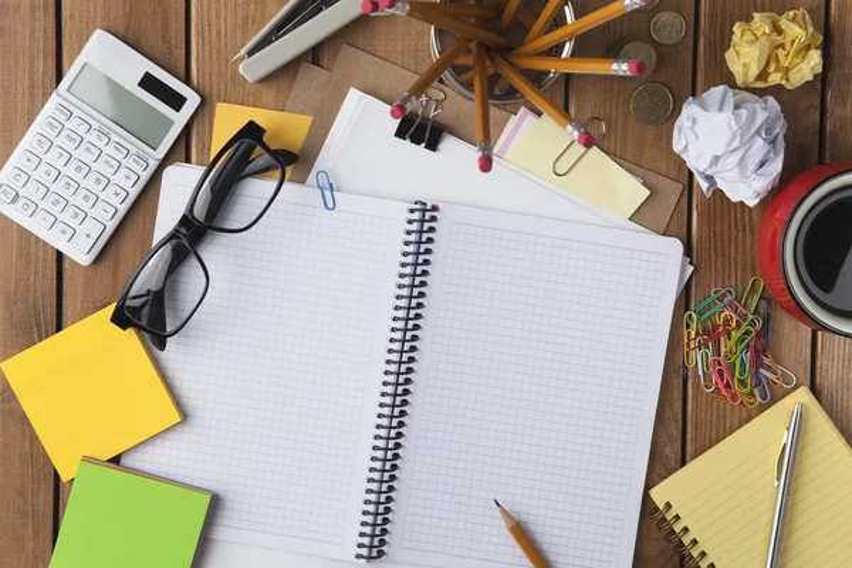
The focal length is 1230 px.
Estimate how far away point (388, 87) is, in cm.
73.2
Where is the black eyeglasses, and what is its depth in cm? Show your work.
Location: (203, 213)
Edge pixels: (135, 327), (263, 131)
Size in pixels = sqrt((263 - 135)**2 + (327 - 131)**2) = 234 px
Actual size ~ 13.9 cm
Distance = focal length * actual size / size in pixels = 1230 * 13.9 / 234 = 73.1 cm
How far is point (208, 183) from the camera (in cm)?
72.8
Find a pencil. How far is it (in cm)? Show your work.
Location: (578, 66)
Edge pixels: (506, 58), (643, 68)
Size in pixels = sqrt((643 - 506)**2 + (68 - 58)**2) = 137 px
Actual size ~ 7.0 cm
Distance = focal length * actual size / size in pixels = 1230 * 7.0 / 137 = 62.8 cm
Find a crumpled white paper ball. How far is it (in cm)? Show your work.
Location: (733, 142)
Edge pixels: (693, 97), (771, 188)
Size in pixels = sqrt((771 - 693)**2 + (188 - 97)**2) = 120 px
Actual size ~ 6.8 cm
Distance = focal length * actual size / size in pixels = 1230 * 6.8 / 120 = 69.7 cm
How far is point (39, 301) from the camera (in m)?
0.74
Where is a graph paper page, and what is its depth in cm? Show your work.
Location: (281, 368)
Edge pixels: (259, 544), (307, 189)
Size in pixels = sqrt((307 - 259)**2 + (544 - 189)**2) = 358 px
Actual size ~ 21.5 cm
Distance = focal length * actual size / size in pixels = 1230 * 21.5 / 358 = 73.9 cm
